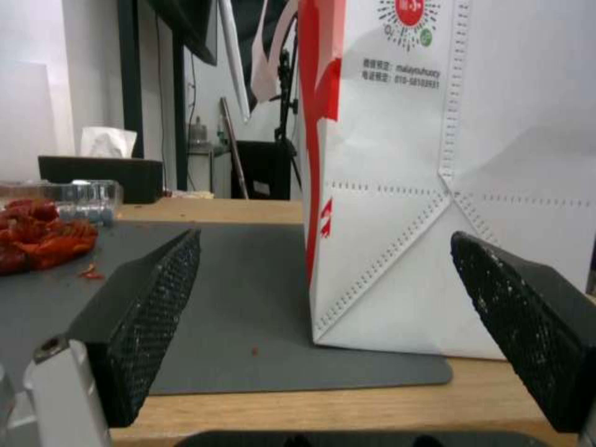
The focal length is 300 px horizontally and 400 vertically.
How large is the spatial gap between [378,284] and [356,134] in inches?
3.44

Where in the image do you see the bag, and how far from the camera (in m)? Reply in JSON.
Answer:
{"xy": [496, 156], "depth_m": 0.216}

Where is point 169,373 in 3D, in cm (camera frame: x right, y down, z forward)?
(-9.4, 8.4, 22.1)

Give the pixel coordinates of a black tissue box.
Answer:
(99, 174)

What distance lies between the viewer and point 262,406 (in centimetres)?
19.5

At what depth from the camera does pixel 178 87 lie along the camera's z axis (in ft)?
4.247

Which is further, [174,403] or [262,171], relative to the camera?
[262,171]

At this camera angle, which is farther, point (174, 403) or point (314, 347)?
point (314, 347)

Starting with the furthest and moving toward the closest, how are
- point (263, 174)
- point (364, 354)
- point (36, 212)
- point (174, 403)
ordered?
point (263, 174), point (36, 212), point (364, 354), point (174, 403)

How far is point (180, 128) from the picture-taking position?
1348 millimetres

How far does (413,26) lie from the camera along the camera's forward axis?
20.5cm

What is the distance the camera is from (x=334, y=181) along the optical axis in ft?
0.720

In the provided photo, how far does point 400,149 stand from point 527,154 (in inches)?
3.62

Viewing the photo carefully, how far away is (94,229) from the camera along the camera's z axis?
16.64 inches

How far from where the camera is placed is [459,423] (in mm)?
185

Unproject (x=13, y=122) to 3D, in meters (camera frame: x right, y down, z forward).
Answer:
(-0.662, -0.174, 0.701)

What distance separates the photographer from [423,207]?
0.223 m

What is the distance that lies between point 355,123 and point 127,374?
182 millimetres

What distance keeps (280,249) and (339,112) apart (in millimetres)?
269
